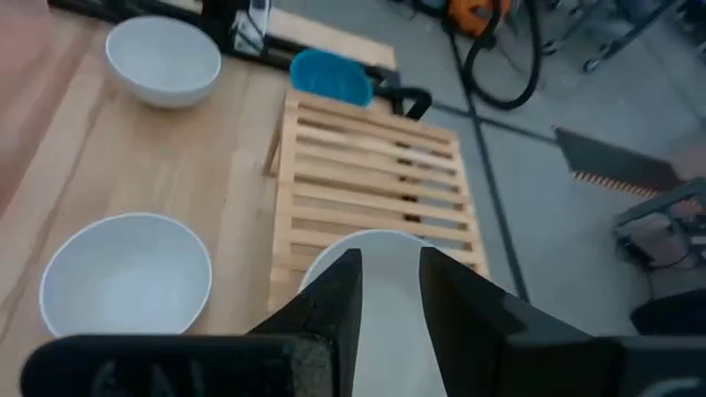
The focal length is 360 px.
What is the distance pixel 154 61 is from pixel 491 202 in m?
1.842

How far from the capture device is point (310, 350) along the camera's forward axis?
4.1 cm

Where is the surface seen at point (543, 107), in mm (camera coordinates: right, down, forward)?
(1477, -730, 2773)

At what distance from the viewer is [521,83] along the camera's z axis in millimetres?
2823

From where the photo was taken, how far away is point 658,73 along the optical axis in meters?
4.142

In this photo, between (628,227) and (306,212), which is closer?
(306,212)

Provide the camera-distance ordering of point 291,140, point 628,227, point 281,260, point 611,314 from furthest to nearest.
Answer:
1. point 628,227
2. point 611,314
3. point 291,140
4. point 281,260

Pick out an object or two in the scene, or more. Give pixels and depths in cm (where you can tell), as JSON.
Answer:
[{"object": "grey bowl", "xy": [380, 280], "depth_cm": 34.2}, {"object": "shelf", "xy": [370, 189]}]

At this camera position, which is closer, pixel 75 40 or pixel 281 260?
pixel 281 260

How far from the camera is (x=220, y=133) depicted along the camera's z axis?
22.39 inches

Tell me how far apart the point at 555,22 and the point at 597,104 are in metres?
1.027

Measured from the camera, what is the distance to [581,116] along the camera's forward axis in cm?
294.3

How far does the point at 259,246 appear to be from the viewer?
0.506 meters

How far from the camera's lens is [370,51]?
0.817 metres

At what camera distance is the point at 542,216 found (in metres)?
2.132

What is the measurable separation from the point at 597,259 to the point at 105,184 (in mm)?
2487

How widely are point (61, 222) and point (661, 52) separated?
20.510ft

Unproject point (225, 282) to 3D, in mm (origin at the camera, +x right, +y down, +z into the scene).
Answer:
(-168, 107, 464)
